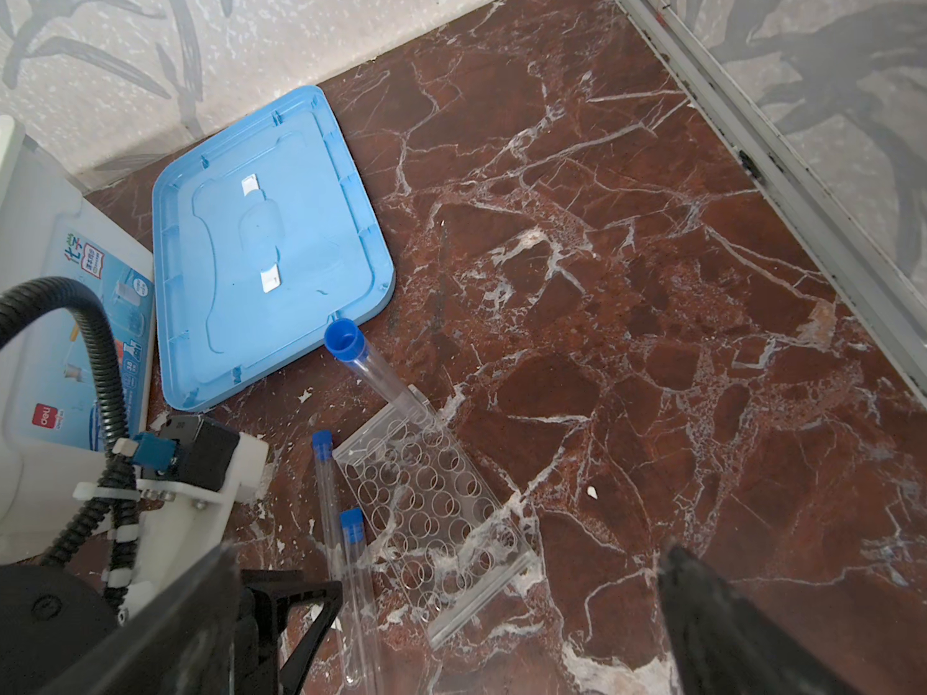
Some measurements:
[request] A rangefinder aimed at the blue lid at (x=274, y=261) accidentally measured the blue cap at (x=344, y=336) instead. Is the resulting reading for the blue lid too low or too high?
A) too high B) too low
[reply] B
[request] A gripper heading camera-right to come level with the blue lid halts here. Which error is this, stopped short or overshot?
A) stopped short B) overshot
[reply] B
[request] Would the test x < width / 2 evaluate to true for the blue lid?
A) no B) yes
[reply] B
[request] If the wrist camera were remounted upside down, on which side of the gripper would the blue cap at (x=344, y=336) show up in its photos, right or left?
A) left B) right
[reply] B
